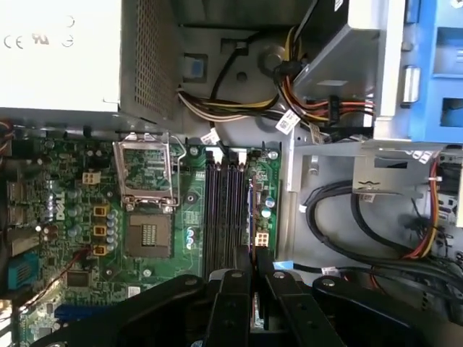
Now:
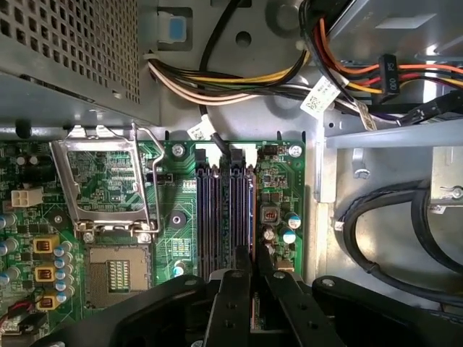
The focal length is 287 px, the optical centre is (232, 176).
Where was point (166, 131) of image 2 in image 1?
[186, 138]
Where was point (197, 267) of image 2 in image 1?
[203, 232]
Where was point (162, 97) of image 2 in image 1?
[184, 114]
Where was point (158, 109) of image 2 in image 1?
[181, 122]
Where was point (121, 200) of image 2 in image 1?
[154, 183]
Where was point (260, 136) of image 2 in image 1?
[249, 143]
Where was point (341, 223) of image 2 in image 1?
[305, 207]
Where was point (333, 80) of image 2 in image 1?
[295, 112]
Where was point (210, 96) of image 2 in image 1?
[217, 115]
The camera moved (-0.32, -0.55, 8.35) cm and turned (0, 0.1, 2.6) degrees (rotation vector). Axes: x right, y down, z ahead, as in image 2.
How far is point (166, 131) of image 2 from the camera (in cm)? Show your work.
Same point in image 1: (186, 138)
Lens distortion: small
With the camera's turn undone = (186, 138) rotated by (0, -0.1, -2.6) degrees = (184, 140)
Disparity in x = 184 - 166 = 18 px
Pixels from centre = 184 - 232 = -48 px
Depth = (focal length × move right - pixels from centre × move ahead) / disparity = (287 × (-0.32) - (-48) × 8.35) / 18 = (-91.84 - (-400.8)) / 18 = 308.96 / 18 = 17.2 cm
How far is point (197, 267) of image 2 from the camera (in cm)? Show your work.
Same point in image 1: (203, 232)
Lens distortion: small
With the camera's turn undone = (203, 232) rotated by (0, -0.1, -2.6) degrees = (205, 233)
Disparity in y = 233 - 267 = -34 px
Pixels from centre = 233 - 176 = 57 px
Depth = (focal length × move down - pixels from centre × move ahead) / disparity = (287 × (-0.55) - 57 × 8.35) / (-34) = (-157.85 - 475.95) / (-34) = -633.8 / (-34) = 18.6 cm
